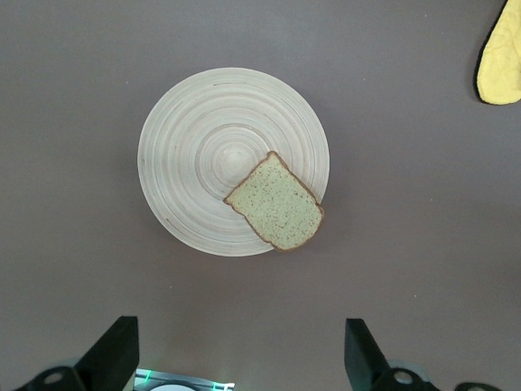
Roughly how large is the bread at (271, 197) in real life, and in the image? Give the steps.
Real size ≈ 13.9 cm
Opposite edges: (248, 175), (311, 237)
Size in the image = √((311 − 248)² + (237 − 175)²) = 88 px
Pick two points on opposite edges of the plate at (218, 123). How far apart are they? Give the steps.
Real size ≈ 29.9 cm
Opposite edges: (164, 225), (298, 93)
Size in the image = √((298 − 164)² + (225 − 93)²) = 188 px
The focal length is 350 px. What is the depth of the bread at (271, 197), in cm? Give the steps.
Depth = focal length × real size ÷ size in the image = 350 × 13.9 ÷ 88 = 55.3 cm
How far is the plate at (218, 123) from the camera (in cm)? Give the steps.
Depth = focal length × real size ÷ size in the image = 350 × 29.9 ÷ 188 = 55.7 cm
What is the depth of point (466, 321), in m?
0.68
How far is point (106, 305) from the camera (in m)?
0.64
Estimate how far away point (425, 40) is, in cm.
54.0
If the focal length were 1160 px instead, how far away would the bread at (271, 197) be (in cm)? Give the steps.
Depth = focal length × real size ÷ size in the image = 1160 × 13.9 ÷ 88 = 183.2 cm
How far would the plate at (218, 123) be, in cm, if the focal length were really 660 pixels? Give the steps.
Depth = focal length × real size ÷ size in the image = 660 × 29.9 ÷ 188 = 105.0 cm
